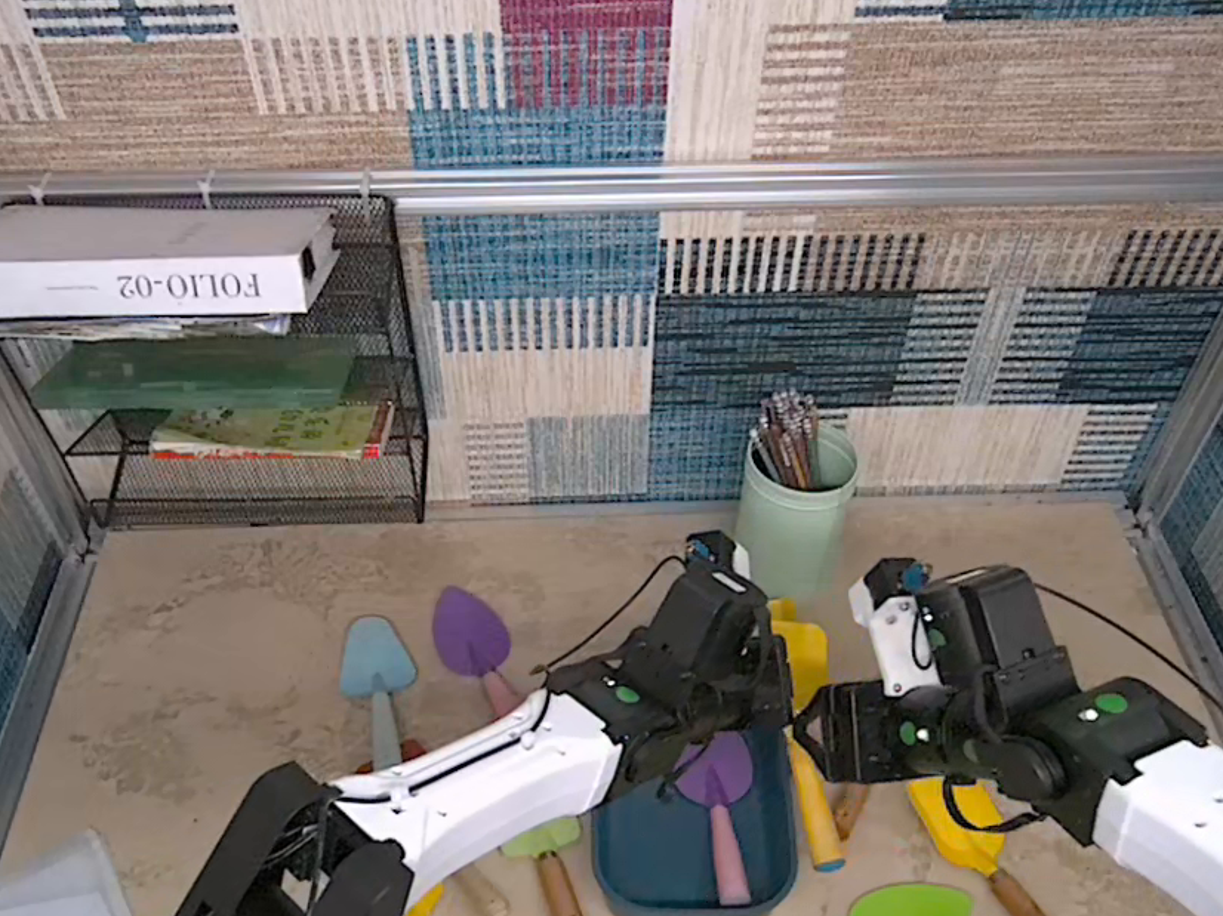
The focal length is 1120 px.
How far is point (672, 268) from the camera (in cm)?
105.1
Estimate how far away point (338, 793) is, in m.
0.55
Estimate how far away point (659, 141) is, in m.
0.95
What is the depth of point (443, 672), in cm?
108.8
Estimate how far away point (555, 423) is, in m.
1.19
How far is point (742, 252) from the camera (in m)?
1.04
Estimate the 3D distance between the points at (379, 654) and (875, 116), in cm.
65.3
